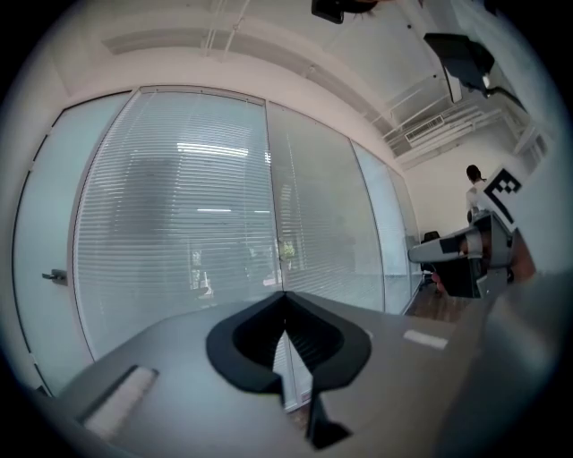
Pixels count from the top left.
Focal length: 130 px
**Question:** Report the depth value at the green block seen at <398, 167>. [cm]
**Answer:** green block not found

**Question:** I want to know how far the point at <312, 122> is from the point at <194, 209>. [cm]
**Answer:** 121.7

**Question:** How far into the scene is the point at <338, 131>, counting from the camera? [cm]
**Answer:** 120.4

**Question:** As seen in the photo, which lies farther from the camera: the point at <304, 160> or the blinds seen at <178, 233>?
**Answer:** point at <304, 160>

